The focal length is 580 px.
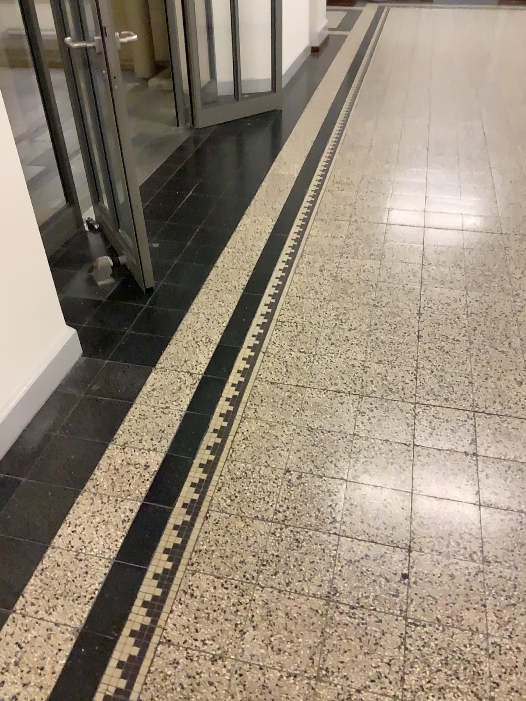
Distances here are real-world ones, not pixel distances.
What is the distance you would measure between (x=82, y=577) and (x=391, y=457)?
1.02 m

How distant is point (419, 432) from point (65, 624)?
1237 mm

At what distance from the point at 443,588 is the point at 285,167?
9.76 ft

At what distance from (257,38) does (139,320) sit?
3.04 m

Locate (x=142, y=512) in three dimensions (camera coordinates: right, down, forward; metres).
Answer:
(-0.36, 0.51, 1.77)

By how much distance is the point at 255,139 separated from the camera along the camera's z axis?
4.35 metres

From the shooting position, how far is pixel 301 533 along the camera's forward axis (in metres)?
1.70

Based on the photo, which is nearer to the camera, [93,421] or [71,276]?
[93,421]

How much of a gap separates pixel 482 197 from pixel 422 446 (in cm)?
209

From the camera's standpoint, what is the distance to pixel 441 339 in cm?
241

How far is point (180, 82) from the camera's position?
14.0 feet

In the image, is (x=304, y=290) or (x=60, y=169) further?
(x=60, y=169)

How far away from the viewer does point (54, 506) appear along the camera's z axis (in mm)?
1782

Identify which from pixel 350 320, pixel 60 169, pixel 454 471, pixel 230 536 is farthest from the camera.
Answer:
pixel 60 169

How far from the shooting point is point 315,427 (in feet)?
6.67

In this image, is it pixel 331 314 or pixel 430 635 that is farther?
pixel 331 314

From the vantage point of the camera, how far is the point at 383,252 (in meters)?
2.98

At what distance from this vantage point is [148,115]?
4797mm

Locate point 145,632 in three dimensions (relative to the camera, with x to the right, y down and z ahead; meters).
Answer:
(-0.30, 0.74, 1.48)

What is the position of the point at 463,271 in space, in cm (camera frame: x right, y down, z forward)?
(98, -35, 282)

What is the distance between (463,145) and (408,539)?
10.9ft

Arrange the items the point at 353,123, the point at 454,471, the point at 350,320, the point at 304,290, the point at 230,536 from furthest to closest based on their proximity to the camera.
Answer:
the point at 353,123 > the point at 304,290 > the point at 350,320 > the point at 454,471 > the point at 230,536

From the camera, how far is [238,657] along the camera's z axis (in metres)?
1.44
